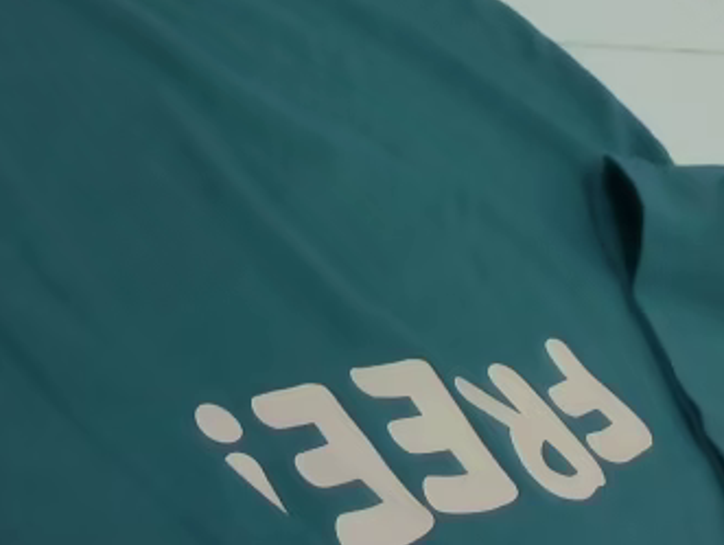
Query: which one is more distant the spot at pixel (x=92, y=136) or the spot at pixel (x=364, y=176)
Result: the spot at pixel (x=364, y=176)
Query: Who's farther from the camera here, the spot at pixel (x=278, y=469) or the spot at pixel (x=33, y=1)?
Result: the spot at pixel (x=33, y=1)
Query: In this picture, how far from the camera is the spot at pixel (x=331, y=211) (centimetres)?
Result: 44.5 cm
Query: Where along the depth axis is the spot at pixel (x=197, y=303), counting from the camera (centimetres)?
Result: 37.1 cm
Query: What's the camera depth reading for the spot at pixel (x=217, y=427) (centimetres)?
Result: 33.7 cm
